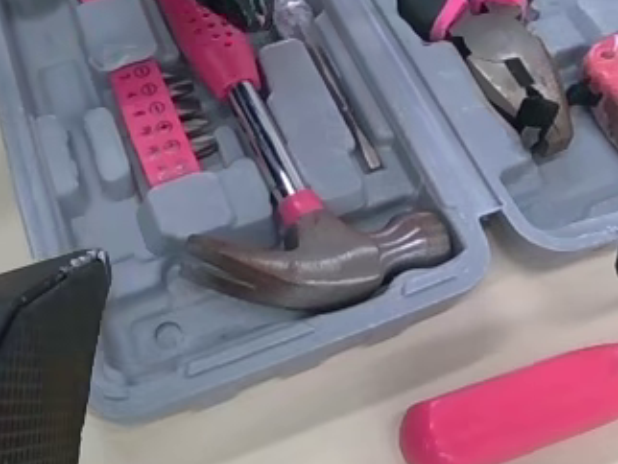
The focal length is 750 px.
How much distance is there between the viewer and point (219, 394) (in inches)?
7.68

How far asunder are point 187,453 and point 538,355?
10.2 cm

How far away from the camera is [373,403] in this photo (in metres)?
0.211

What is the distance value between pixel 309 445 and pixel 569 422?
0.067m

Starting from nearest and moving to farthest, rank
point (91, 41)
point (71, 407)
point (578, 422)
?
point (71, 407)
point (578, 422)
point (91, 41)

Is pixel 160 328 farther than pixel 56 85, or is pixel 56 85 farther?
pixel 56 85

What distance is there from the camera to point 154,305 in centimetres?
21.1

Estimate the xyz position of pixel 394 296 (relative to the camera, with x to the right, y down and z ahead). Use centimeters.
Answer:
(2.3, 1.7, 20.5)

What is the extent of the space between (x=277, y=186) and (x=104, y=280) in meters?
0.124

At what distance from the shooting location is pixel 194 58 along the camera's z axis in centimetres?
24.2

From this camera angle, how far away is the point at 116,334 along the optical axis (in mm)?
207

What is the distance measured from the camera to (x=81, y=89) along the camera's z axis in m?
0.241

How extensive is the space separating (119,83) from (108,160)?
28 millimetres

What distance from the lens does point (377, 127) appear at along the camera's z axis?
0.237 m

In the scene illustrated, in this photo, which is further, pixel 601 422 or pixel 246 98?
pixel 246 98

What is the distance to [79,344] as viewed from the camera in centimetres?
9.1

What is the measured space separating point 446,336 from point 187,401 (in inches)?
3.05

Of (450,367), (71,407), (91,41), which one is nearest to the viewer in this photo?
(71,407)

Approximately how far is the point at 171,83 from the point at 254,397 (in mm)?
103

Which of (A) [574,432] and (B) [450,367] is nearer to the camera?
(A) [574,432]

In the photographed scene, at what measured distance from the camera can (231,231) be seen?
21.5 cm

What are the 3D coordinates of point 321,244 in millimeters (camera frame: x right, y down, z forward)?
(3, 3, 209)

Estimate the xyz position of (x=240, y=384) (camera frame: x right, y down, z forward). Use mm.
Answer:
(-18, 39, 197)
